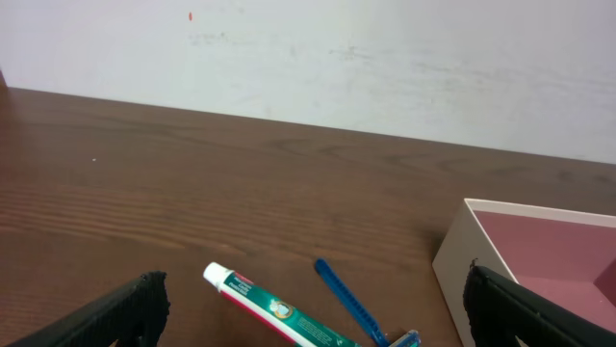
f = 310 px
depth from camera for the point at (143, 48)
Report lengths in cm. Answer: About 54.4 cm.
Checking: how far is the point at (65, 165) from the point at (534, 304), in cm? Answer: About 50.2 cm.
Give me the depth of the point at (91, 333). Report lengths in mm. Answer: About 65 mm.
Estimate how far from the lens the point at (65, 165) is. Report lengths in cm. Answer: About 40.5 cm.
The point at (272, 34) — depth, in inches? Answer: About 20.8 in.
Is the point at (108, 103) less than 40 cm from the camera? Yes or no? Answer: No.
